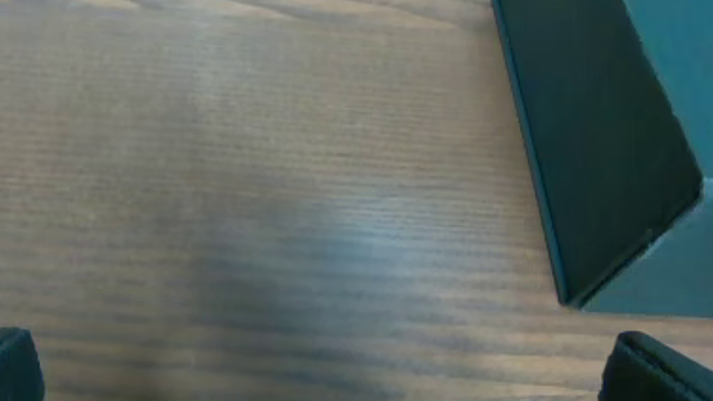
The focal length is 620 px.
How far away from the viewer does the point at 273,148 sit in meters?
0.254

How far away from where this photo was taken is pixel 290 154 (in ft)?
0.835

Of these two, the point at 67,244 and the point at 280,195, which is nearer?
the point at 67,244

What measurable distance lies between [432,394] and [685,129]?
11.5 cm

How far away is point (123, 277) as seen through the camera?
0.699ft

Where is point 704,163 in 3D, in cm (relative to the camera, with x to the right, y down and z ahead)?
(9.5, -1.0, 17.3)

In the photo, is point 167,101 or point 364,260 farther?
point 167,101

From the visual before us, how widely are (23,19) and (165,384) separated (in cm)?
18.1

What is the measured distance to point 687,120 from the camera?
0.182 metres

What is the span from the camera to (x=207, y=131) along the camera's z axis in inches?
9.93

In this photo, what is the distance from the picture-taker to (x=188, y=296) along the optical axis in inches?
8.45

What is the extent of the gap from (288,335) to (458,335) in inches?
2.40

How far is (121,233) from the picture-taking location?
0.221 metres

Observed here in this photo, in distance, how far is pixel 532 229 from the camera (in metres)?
0.257

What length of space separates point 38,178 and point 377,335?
139 millimetres

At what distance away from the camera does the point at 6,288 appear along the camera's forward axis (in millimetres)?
203

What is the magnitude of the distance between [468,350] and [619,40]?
0.394ft

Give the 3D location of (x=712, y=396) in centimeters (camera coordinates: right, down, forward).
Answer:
(4.1, 2.3, 7.6)

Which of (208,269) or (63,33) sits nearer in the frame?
(208,269)

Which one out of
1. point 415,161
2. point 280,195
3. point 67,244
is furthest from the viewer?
point 415,161

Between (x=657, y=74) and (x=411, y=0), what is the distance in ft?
0.519

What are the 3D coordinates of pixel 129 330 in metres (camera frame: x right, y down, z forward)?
(-0.076, 0.043, 0.204)

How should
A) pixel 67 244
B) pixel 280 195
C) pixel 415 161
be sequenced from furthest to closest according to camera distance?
pixel 415 161 → pixel 280 195 → pixel 67 244
